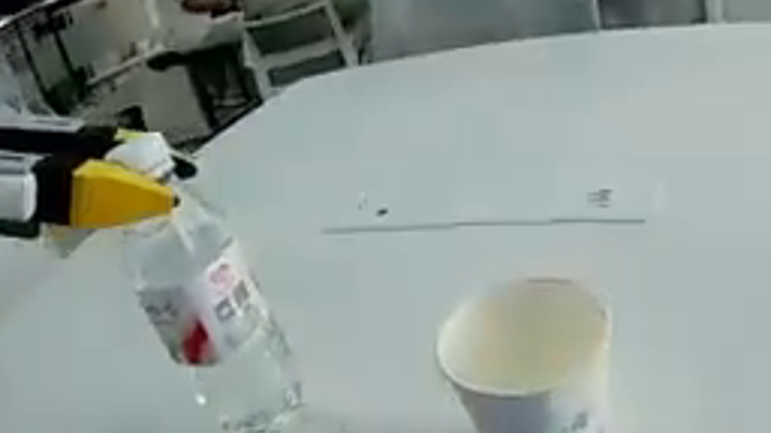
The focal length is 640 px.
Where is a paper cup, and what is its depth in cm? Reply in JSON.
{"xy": [522, 347], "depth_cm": 28.3}
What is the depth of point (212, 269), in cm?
28.0
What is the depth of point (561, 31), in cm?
110.1
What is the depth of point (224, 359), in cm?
29.8
